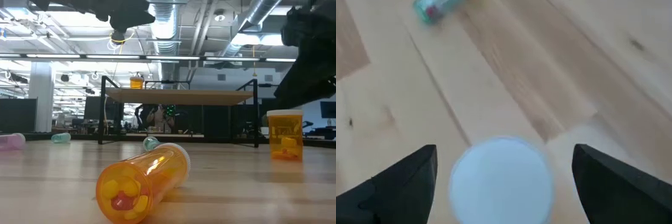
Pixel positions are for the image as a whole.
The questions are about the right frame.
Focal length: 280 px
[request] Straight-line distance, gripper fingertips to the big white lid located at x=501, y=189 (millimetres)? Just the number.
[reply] 19
